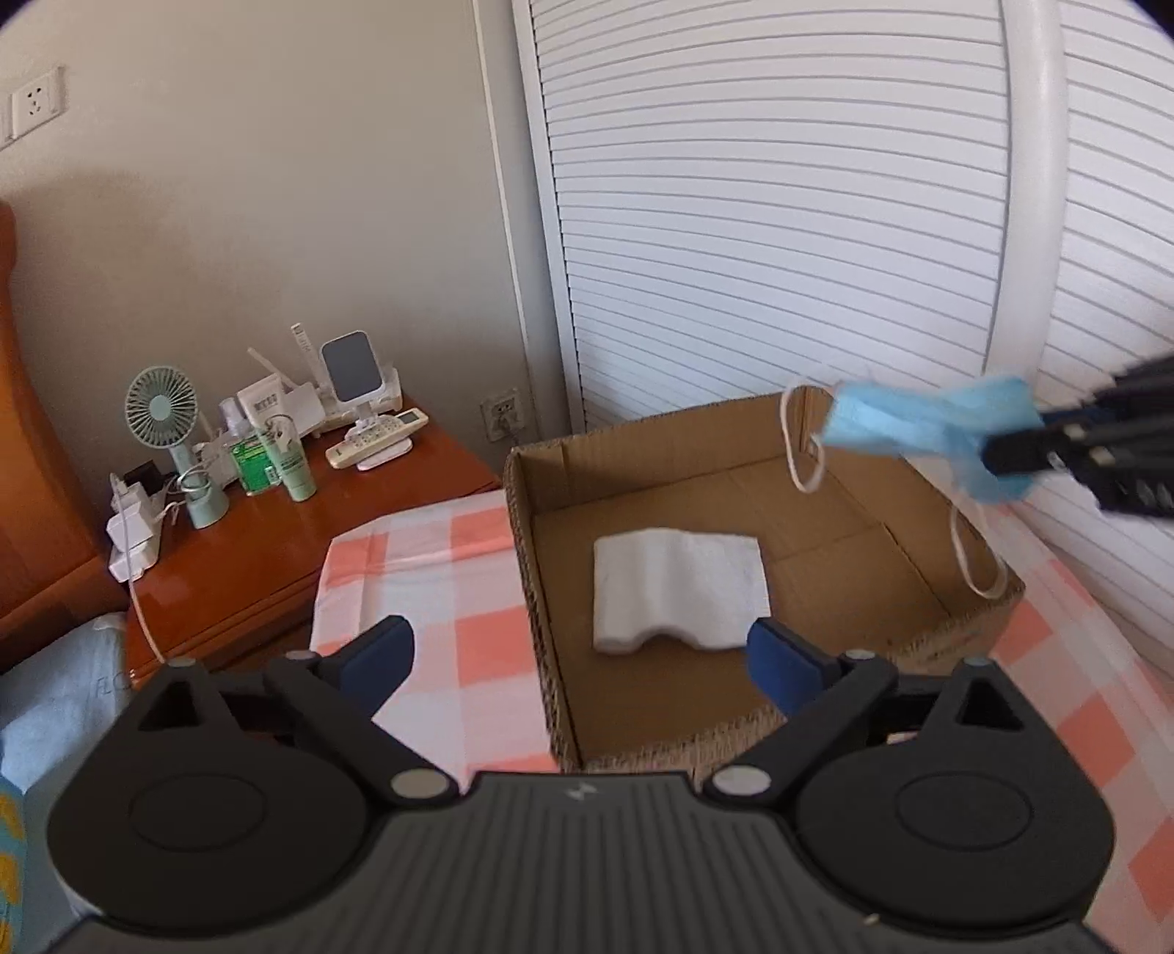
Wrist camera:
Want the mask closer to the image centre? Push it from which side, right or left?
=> Right
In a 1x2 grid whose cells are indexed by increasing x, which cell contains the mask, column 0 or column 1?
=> Column 1
